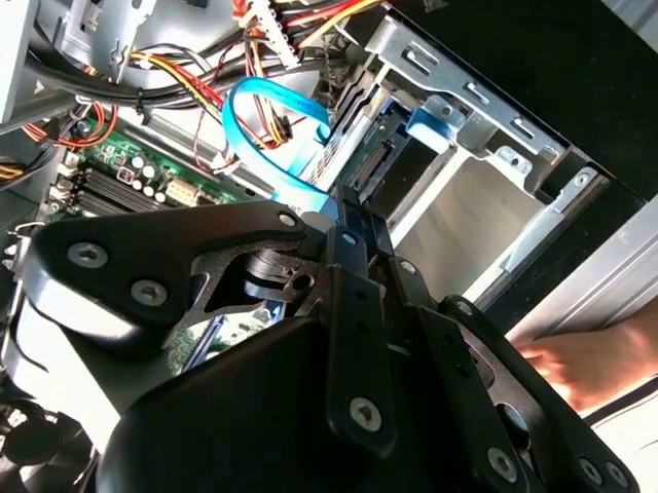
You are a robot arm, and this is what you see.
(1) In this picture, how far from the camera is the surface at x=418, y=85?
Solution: 14 centimetres.
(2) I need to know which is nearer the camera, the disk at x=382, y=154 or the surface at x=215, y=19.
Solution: The disk at x=382, y=154.
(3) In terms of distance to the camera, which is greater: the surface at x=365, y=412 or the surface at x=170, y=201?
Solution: The surface at x=170, y=201.
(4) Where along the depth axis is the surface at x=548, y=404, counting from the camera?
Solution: 10 centimetres.
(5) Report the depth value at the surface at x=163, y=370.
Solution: 7 centimetres.
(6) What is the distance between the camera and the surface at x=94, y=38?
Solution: 22 centimetres.
